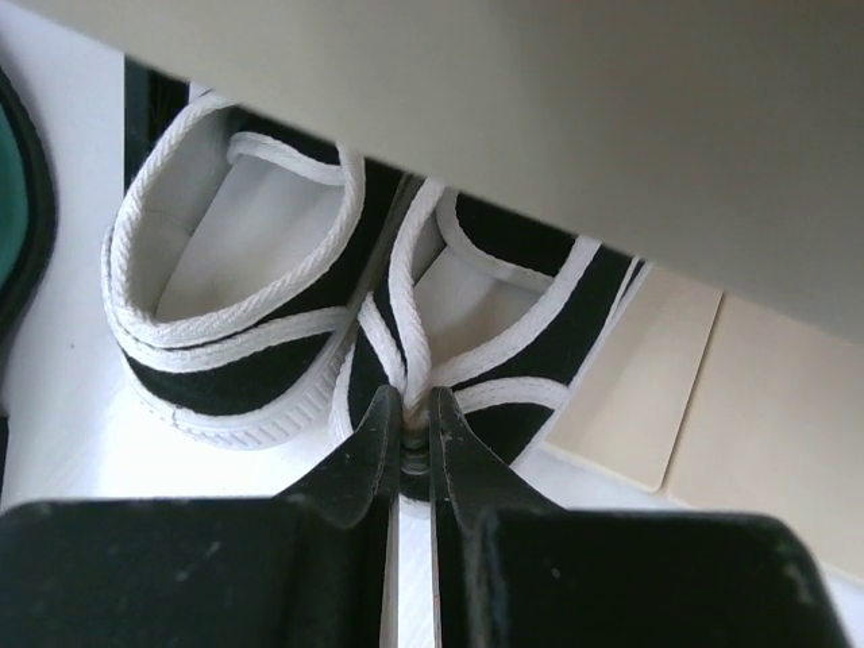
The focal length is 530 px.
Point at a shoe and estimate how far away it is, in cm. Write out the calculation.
Location: (496, 307)
Opposite edges: (364, 300), (568, 400)
Span in the image = √((568 - 364)² + (400 - 300)²) = 227 px
Physical span ≈ 7.2 cm
Depth = focal length × physical span / span in the image = 530 × 7.2 / 227 = 16.8 cm
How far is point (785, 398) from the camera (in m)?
0.220
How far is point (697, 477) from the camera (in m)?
0.212
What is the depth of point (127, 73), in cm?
19.3
